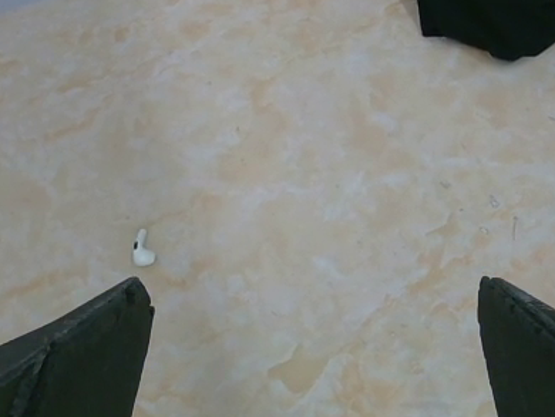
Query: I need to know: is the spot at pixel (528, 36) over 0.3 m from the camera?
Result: yes
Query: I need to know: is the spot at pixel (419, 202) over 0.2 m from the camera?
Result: yes
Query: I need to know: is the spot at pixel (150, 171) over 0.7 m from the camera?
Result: no
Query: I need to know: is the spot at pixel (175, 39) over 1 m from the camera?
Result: no
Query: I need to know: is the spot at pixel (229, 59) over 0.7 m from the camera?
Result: no
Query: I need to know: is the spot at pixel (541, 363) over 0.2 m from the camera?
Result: no
